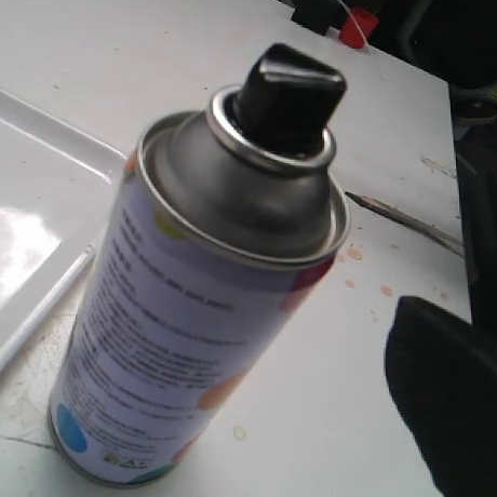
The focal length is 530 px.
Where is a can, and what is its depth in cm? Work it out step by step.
Location: (201, 314)
Opposite edges: (110, 221), (292, 312)
Size in pixels = sqrt((292 - 110)**2 + (312 - 221)**2) = 203 px
Physical size ~ 5.1 cm
Depth = focal length * physical size / size in pixels = 530 * 5.1 / 203 = 13.3 cm
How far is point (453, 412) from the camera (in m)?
0.088
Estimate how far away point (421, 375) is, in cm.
9.6
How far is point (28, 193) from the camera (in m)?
0.281
